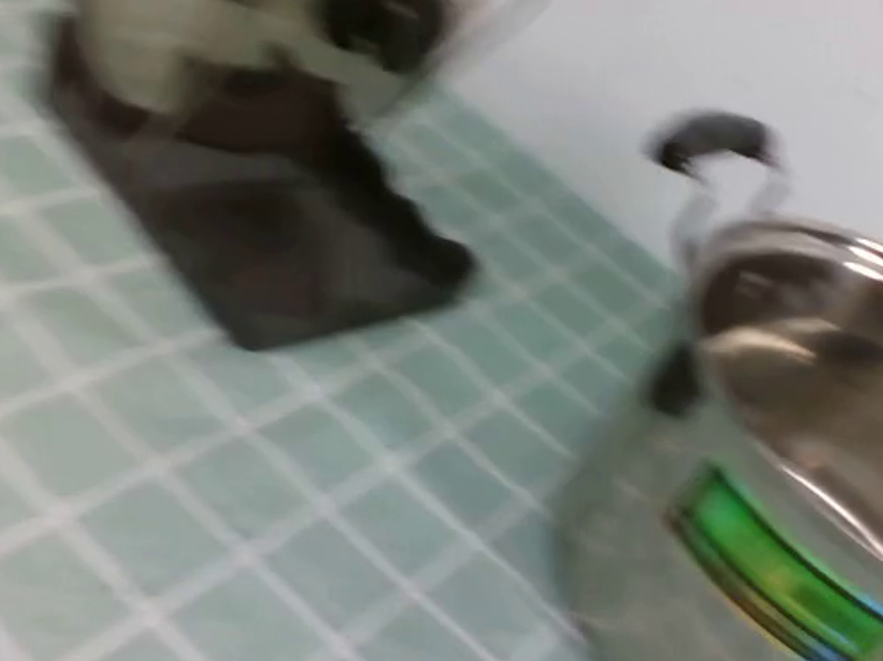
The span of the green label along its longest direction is 3.0 in.
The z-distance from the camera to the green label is 13.7 in.
